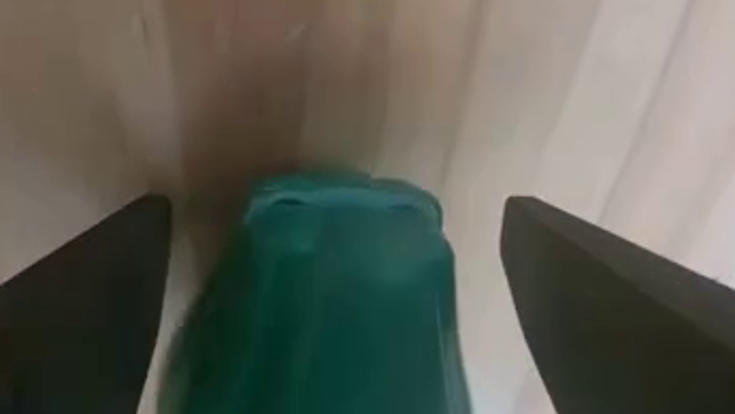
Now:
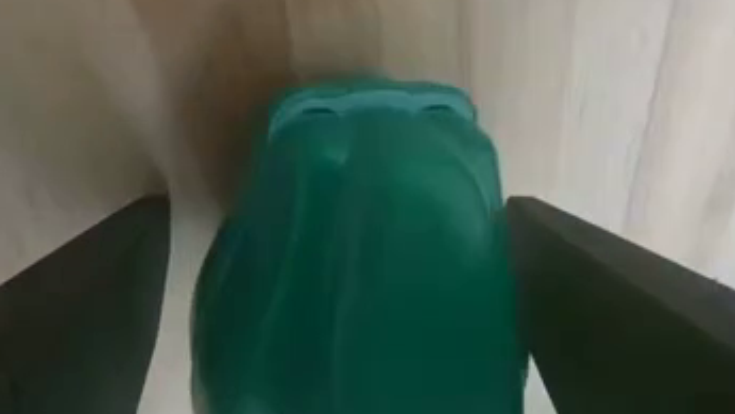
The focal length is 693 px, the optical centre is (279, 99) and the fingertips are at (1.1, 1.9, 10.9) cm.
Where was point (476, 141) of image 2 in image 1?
[435, 240]
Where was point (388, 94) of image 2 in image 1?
[359, 192]
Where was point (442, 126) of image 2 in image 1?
[405, 224]
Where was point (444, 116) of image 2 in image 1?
[408, 215]
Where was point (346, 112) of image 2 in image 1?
[316, 205]
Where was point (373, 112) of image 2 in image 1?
[341, 207]
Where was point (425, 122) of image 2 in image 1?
[388, 220]
